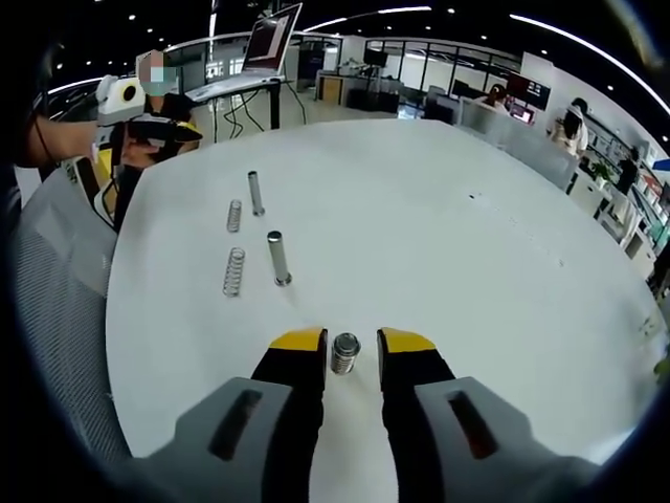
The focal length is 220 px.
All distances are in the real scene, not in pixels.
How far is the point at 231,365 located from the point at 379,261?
0.182 metres

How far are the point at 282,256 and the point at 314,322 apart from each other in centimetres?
6.3

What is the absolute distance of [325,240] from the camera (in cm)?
26.2

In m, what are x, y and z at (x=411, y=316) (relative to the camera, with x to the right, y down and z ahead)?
(0.063, 0.071, 0.193)

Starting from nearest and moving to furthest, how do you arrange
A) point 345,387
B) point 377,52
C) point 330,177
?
1. point 345,387
2. point 330,177
3. point 377,52

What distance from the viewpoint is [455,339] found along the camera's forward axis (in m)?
0.175

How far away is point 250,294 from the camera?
7.59 inches

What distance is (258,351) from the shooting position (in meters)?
0.153

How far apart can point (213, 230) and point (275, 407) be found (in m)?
0.263

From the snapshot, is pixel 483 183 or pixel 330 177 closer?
pixel 330 177

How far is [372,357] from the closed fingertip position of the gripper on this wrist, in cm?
5.1

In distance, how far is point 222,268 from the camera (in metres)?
0.212

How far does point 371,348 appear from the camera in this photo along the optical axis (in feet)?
0.546

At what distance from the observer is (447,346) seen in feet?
0.557

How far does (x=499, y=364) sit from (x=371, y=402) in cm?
13.2

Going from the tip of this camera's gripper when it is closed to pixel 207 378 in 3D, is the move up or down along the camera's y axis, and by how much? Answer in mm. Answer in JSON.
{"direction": "down", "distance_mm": 47}

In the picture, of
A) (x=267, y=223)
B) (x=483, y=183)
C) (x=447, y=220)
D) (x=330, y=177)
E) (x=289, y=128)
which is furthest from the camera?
(x=289, y=128)

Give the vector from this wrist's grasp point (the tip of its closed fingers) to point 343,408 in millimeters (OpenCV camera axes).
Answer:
(-4, 58, 1)

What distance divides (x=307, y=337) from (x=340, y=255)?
15.2 centimetres

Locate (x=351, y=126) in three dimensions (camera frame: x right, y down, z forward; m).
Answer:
(0.023, -0.394, 0.693)

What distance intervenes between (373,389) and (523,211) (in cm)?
54.7

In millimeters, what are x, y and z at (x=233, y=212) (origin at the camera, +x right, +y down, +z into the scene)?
(-156, -41, 286)

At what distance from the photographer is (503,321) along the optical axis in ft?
0.621

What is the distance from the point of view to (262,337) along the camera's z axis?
163mm

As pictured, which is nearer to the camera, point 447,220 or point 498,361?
point 498,361

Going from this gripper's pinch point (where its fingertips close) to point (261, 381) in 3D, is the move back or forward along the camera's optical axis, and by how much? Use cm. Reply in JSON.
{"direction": "back", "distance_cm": 6.3}

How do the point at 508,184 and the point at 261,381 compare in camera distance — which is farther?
the point at 508,184
